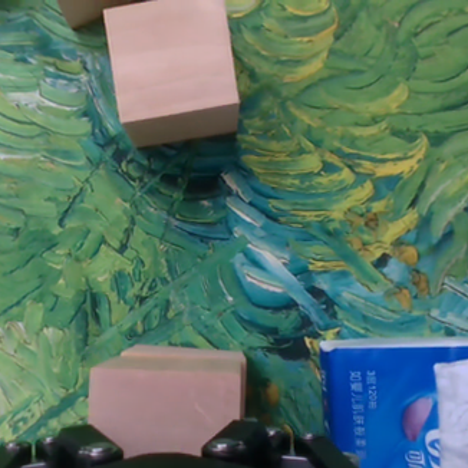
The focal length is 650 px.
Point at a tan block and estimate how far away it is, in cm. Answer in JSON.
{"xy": [171, 50], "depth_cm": 32.2}
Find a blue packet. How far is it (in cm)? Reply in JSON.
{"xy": [378, 371], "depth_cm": 31.4}
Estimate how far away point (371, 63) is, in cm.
37.1
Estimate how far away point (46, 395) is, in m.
0.367
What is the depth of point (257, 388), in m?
0.358
